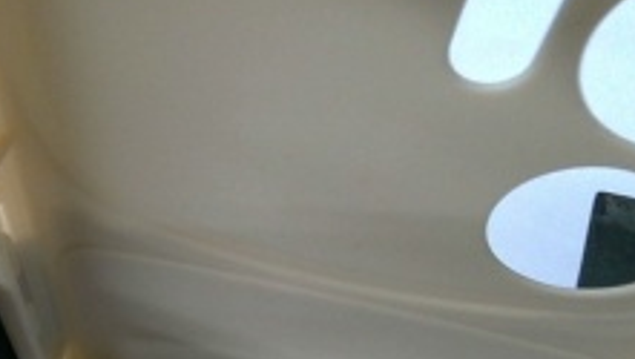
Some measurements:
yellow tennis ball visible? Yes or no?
No
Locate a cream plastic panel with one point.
[285, 113]
